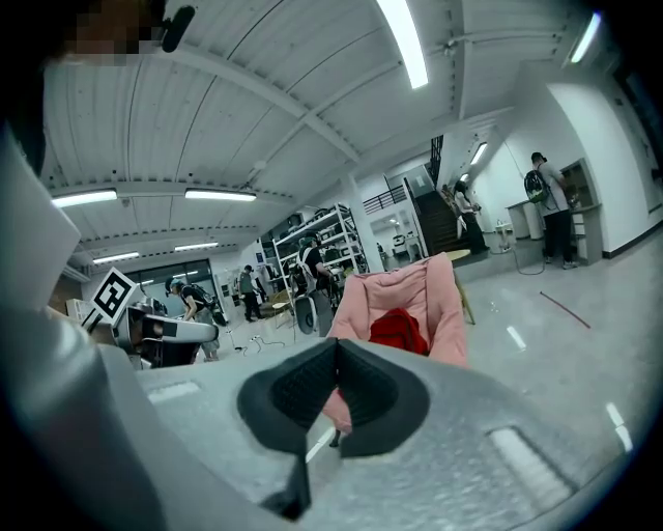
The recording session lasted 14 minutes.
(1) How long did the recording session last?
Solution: It lasted 14 minutes.
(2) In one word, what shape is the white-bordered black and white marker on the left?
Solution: Square
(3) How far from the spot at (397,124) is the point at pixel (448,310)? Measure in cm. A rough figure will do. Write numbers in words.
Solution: Three hundred two centimetres
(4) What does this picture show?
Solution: A gripper's view of a large indoor workspace with a pink padded item holding something red, shelves, a staircase and several people wearing backpacks.
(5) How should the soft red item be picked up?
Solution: Pinch a fold gently and lift.
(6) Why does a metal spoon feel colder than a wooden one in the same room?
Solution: Metal conducts heat away from your hand faster than wood does.
